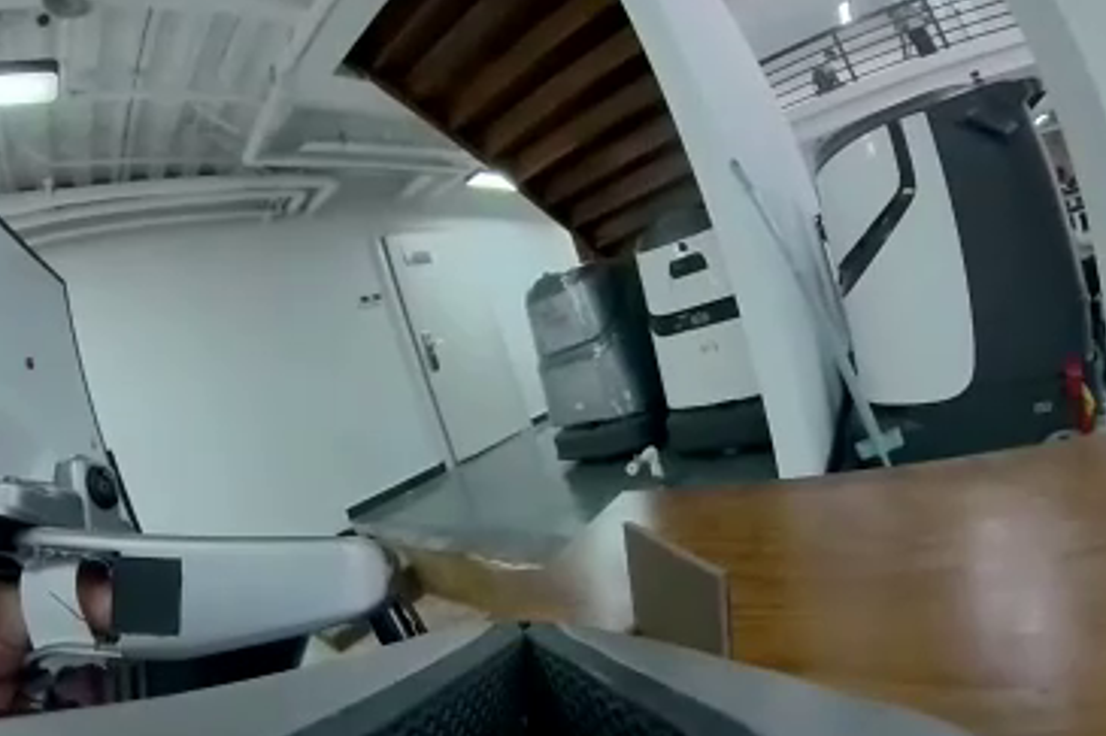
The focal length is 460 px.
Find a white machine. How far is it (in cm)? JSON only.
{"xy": [698, 334], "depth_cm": 182.2}
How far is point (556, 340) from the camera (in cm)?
245.0
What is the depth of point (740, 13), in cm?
480.4
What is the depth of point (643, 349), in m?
2.37
